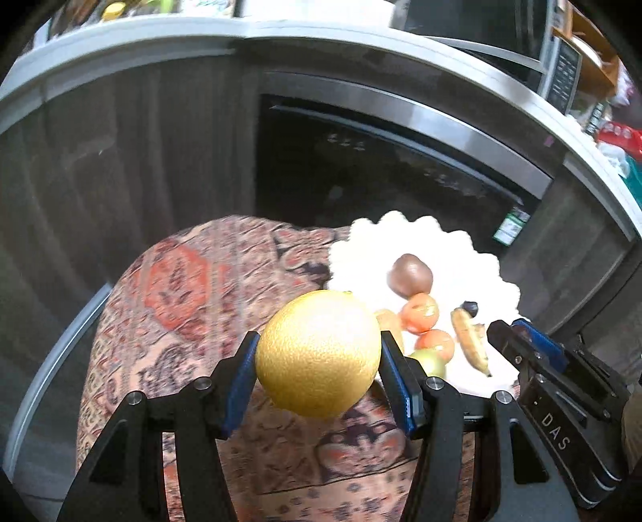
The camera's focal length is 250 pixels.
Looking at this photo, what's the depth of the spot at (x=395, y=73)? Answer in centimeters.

29.2

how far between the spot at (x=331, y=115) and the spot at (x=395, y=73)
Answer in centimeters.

14.9

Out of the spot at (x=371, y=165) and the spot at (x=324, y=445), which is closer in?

spot at (x=324, y=445)

